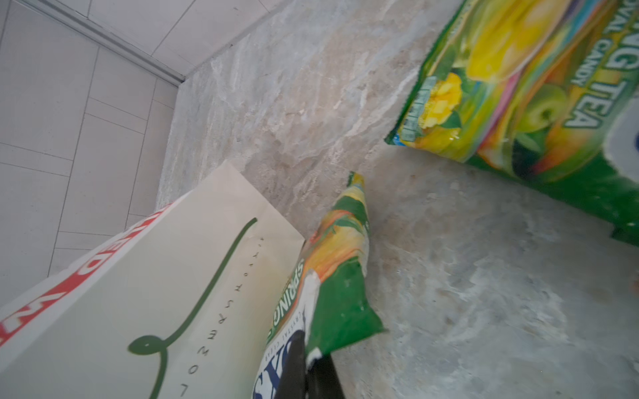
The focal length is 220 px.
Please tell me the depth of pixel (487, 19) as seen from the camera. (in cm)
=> Around 13.1 centimeters.
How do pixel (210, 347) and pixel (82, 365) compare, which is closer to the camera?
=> Pixel (82, 365) is nearer the lens.
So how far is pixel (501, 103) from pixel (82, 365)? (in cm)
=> Roughly 23.7 centimeters in a straight line.
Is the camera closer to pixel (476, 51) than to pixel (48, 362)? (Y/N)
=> N
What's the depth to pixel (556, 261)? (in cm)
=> Roughly 12.5 centimeters from the viewpoint.
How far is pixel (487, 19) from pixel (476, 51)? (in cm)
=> approx 1.7 centimeters
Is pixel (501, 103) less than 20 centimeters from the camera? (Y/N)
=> Y
